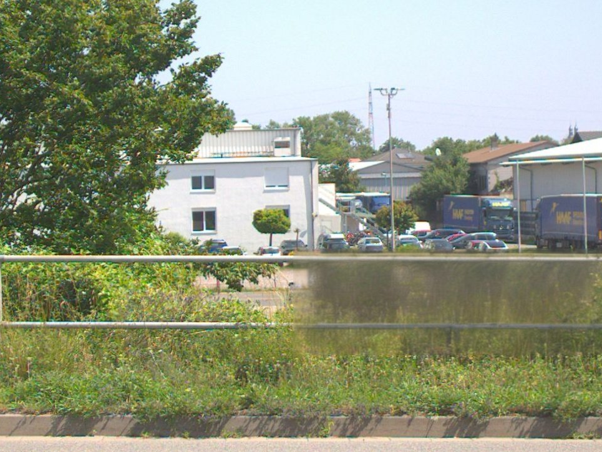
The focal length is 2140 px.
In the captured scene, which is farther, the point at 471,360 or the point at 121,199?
the point at 121,199

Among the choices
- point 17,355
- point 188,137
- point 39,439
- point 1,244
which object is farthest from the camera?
point 188,137

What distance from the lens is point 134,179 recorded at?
920 inches

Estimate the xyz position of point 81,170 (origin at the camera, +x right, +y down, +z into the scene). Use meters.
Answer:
(-2.44, -0.61, 23.72)

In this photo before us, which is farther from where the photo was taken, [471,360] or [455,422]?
[471,360]

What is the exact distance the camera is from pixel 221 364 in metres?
19.1

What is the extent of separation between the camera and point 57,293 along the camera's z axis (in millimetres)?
20530

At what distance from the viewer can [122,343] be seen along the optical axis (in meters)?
19.3

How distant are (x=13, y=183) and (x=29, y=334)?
475 centimetres

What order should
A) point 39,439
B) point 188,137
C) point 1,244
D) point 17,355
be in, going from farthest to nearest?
point 188,137 > point 1,244 > point 17,355 > point 39,439

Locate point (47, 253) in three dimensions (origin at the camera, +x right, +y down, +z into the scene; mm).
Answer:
(-2487, 264, 20902)

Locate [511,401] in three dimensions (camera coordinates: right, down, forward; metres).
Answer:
(1.59, 1.32, 16.19)

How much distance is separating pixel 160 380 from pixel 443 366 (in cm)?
343

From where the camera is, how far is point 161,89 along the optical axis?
2204 cm

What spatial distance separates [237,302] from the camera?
20.2 meters

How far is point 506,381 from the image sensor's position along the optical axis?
16577 millimetres

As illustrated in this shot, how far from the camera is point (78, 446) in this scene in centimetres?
1513

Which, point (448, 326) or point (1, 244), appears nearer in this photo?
point (448, 326)

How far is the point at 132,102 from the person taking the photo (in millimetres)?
21890

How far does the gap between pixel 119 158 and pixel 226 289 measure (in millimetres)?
1834

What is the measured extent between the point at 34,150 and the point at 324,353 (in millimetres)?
4705

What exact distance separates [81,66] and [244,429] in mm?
9640

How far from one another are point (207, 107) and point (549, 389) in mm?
7444
